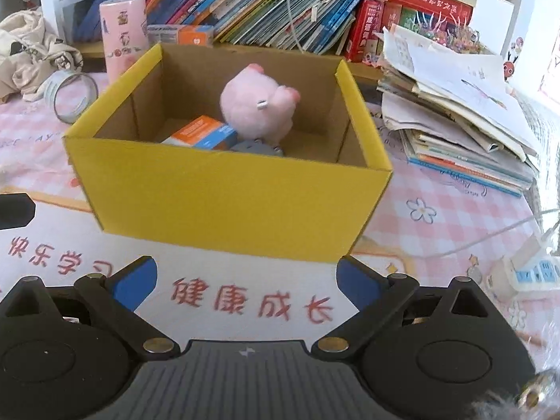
Query: Which way should I push the pink sticker-covered cylinder @ column 123, row 22 to get it farther from the plush pig: left or right, from the camera's view?
(A) right
(B) left
Result: (B) left
Query: If a slot were cut just big enough for the plush pig to pass through lying flat, could the yellow box @ column 304, row 204 also pass through it?
(A) yes
(B) no
Result: (B) no
Query: Scanning the image column by column from right to left, which do you reach first, the pink sticker-covered cylinder @ column 123, row 22 or the plush pig?
(A) the pink sticker-covered cylinder
(B) the plush pig
Result: (B) the plush pig
Query: Turn the image upside down: which of the pink sticker-covered cylinder @ column 123, row 22 or the plush pig would now appear higher?
(A) the plush pig
(B) the pink sticker-covered cylinder
Result: (A) the plush pig
Query: Centered and lined up on top of the plush pig, would the yellow box @ column 304, row 204 extend past both ends of it?
(A) yes
(B) no
Result: (A) yes
